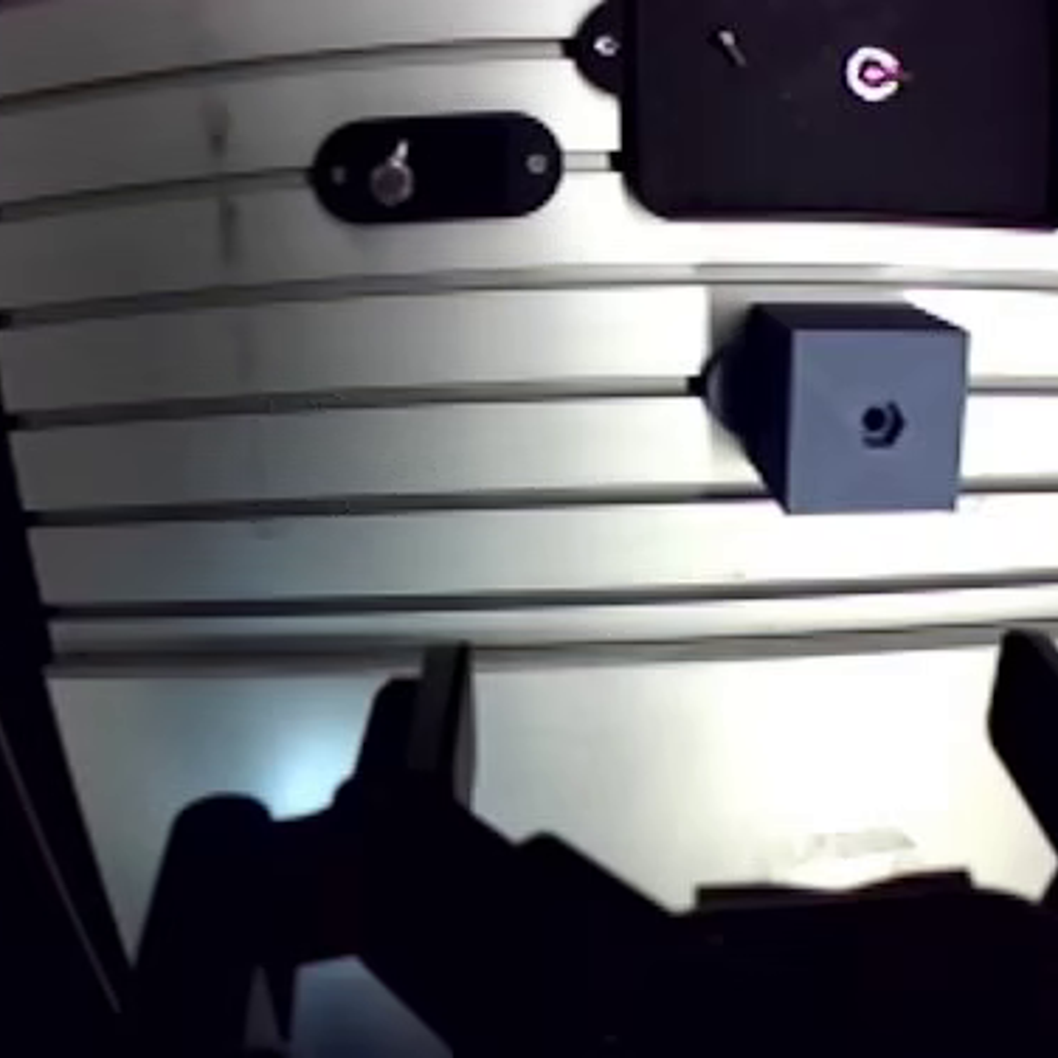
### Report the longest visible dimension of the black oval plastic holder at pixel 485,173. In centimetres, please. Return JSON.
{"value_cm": 10.6}

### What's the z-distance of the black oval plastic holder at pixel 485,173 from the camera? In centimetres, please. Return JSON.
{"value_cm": 42.8}

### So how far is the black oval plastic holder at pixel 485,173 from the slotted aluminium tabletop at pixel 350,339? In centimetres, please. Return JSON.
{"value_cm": 9.4}

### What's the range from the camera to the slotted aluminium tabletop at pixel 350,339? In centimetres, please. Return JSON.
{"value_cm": 46.1}

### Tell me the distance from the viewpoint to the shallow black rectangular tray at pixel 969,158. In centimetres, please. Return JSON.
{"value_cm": 43.2}

